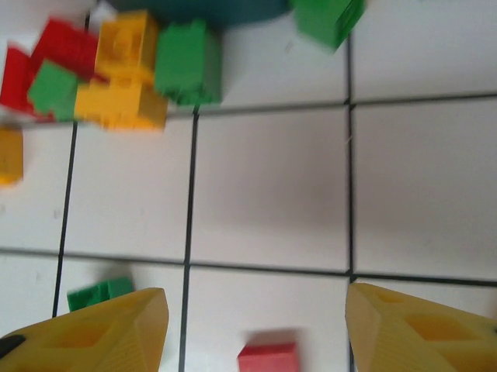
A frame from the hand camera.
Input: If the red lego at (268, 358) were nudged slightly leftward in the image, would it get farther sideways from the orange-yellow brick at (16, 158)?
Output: no
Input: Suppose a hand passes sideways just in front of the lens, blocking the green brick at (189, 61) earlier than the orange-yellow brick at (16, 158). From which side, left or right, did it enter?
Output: right
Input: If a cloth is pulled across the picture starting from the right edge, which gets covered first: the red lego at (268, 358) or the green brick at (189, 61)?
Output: the red lego
